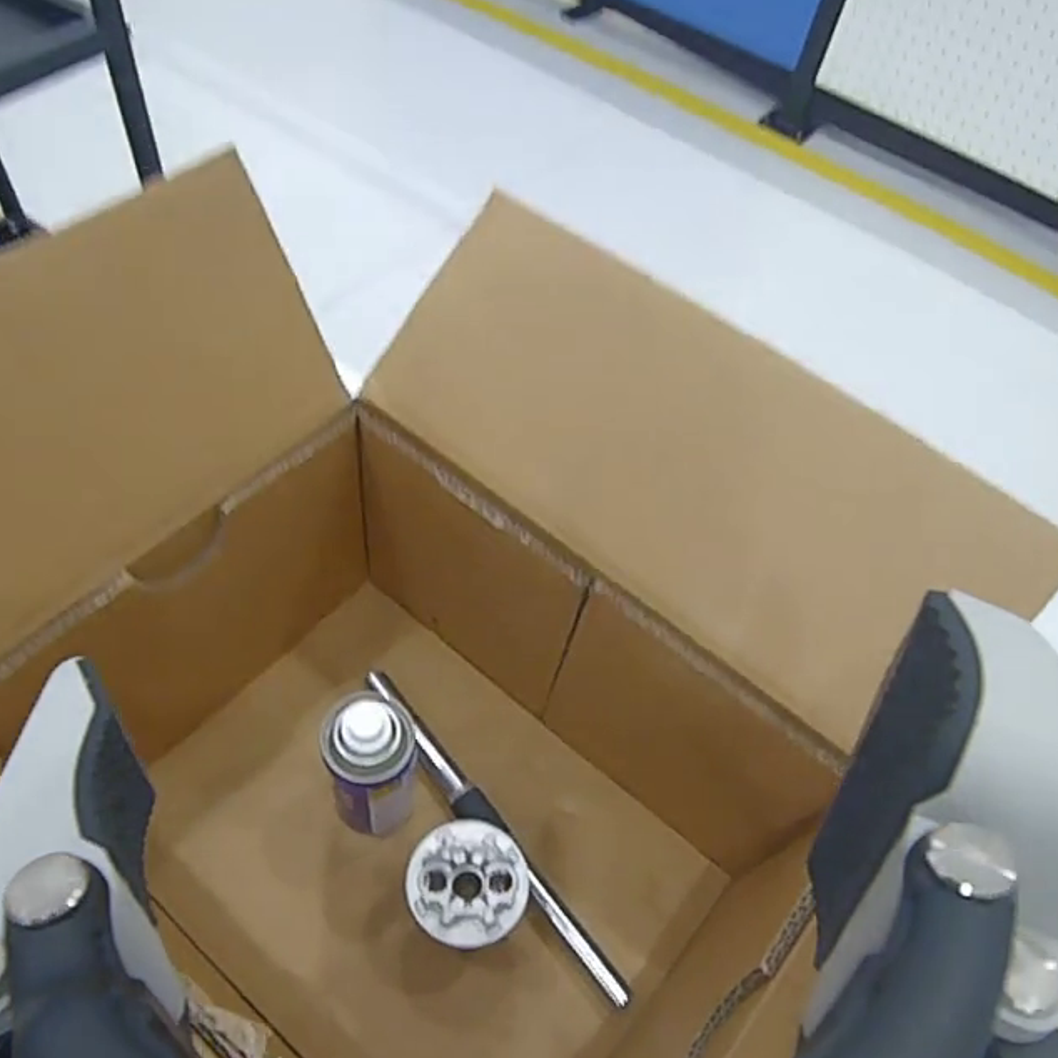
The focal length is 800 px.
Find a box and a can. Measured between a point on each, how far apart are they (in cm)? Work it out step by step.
Box: pixel (634, 559), depth ≈ 35.7 cm
Can: pixel (367, 743), depth ≈ 35.7 cm
Offset across the image ≈ 14.3 cm
Depth offset = 35.7 − 35.7 = 0.0 cm
Straight-line distance = √(offset across the image² + depth offset²) = √(14.3² + 0.0²) = 14.3 cm
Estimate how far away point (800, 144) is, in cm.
211.5
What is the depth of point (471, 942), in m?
0.373
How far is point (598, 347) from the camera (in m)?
0.370
